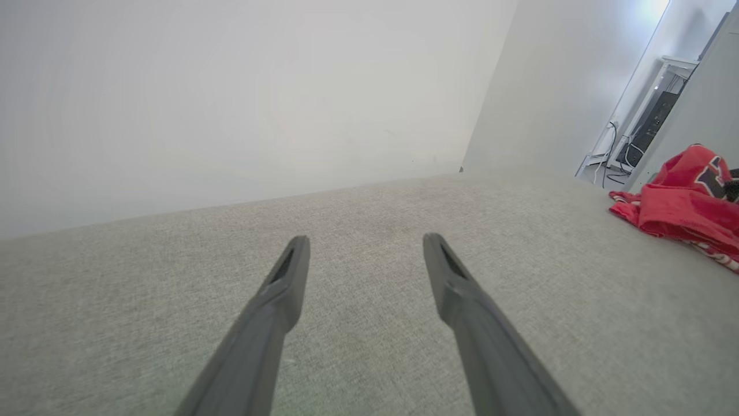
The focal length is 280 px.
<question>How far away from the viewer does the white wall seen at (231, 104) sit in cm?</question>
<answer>36.2 centimeters</answer>
